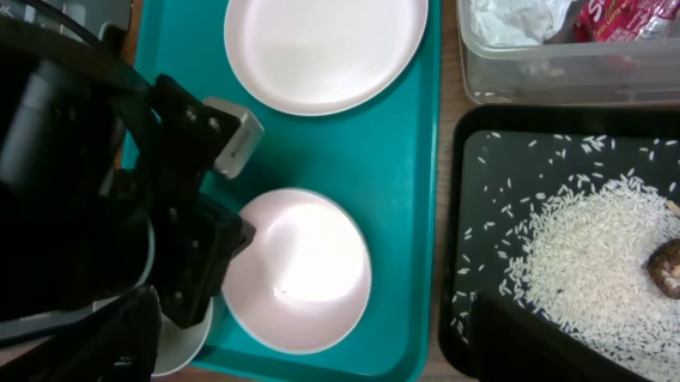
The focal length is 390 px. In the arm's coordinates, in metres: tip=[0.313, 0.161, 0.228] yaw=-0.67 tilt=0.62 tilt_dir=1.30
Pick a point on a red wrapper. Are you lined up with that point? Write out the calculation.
Red wrapper: at (631, 10)
Going straight down, the gripper lands at: (390, 246)
Error right in the picture ≈ 0.174 m
Error up in the picture ≈ 0.171 m
Picture right, in the arm's axes = (cos(yaw), sin(yaw)) = (cos(-0.67), sin(-0.67)) = (0.784, -0.621)
Picture up, in the arm's axes = (-sin(yaw), cos(yaw)) = (0.621, 0.784)
Move = error right × picture right + error up × picture up = 0.174 × (0.784, -0.621) + 0.171 × (0.621, 0.784) = (0.243, 0.026) m
New position = tip + move = (0.313, 0.161) + (0.243, 0.026) = (0.556, 0.187) m
Length of the move = √(0.243² + 0.026²) = 0.244 m
Lined up (within 0.02 m)? 0.244 ≥ 0.02, so no
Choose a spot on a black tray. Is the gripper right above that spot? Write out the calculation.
Black tray: at (575, 122)
Going straight down, the gripper lands at: (390, 246)
Error right in the picture ≈ 0.136 m
Error up in the picture ≈ 0.092 m
Picture right, in the arm's axes = (cos(yaw), sin(yaw)) = (cos(-0.67), sin(-0.67)) = (0.784, -0.621)
Picture up, in the arm's axes = (-sin(yaw), cos(yaw)) = (0.621, 0.784)
Move = error right × picture right + error up × picture up = 0.136 × (0.784, -0.621) + 0.092 × (0.621, 0.784) = (0.164, -0.012) m
New position = tip + move = (0.313, 0.161) + (0.164, -0.012) = (0.477, 0.149) m
Length of the move = √(0.164² + (-0.012)²) = 0.164 m
Lined up (within 0.02 m)? 0.164 ≥ 0.02, so no
